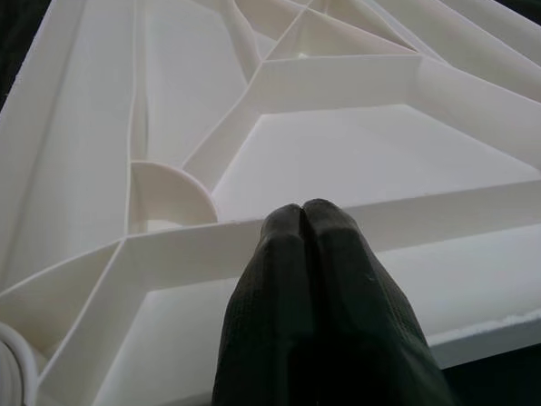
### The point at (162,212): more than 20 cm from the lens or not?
No.

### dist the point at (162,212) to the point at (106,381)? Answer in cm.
5.9 cm.

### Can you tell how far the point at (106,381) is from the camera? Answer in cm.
10.7 cm.

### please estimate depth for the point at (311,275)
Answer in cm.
6.7 cm.

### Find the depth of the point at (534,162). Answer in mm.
196 mm.

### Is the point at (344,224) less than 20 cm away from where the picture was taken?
Yes.

